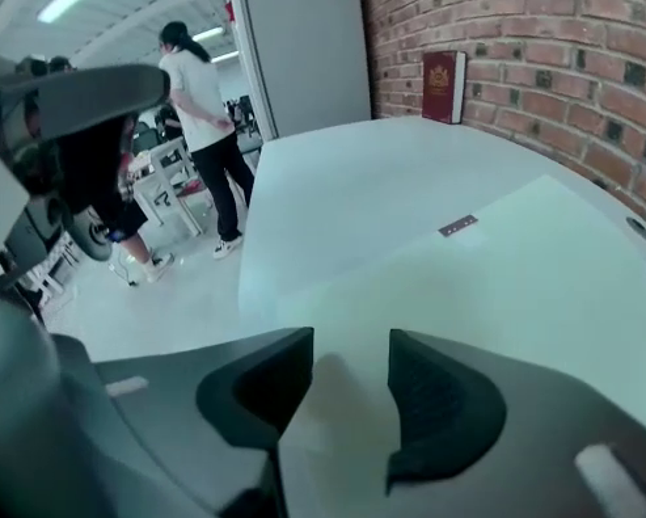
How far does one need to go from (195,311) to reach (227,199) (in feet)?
2.374

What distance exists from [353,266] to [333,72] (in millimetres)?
965

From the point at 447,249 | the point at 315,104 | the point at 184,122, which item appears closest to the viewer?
the point at 447,249

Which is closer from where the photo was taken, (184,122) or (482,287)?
(482,287)

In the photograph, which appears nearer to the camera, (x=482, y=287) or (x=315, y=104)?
(x=482, y=287)

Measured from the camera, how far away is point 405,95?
59.6cm

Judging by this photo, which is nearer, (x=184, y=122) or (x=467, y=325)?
(x=467, y=325)

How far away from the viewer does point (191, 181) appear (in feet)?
4.572

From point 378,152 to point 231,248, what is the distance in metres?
1.278

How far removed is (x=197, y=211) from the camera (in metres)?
1.931

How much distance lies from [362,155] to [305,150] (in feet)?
0.500

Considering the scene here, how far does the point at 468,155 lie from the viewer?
279 millimetres

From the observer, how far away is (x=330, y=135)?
48.1 cm

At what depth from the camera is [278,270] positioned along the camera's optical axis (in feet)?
0.600

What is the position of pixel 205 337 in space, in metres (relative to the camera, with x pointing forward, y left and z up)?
(0.963, 0.617, -0.418)

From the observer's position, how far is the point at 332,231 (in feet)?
0.676

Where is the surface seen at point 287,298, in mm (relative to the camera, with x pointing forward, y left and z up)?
(161, 29, -32)

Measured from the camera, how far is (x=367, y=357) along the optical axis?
119 millimetres

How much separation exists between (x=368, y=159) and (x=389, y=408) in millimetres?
352

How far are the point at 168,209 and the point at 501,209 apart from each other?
9.006 ft

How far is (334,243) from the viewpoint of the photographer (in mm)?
193

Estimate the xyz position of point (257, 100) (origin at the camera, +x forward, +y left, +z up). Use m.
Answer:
(0.679, 0.304, 0.662)

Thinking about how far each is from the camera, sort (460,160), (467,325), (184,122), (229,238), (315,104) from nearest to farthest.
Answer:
(467,325)
(460,160)
(315,104)
(184,122)
(229,238)
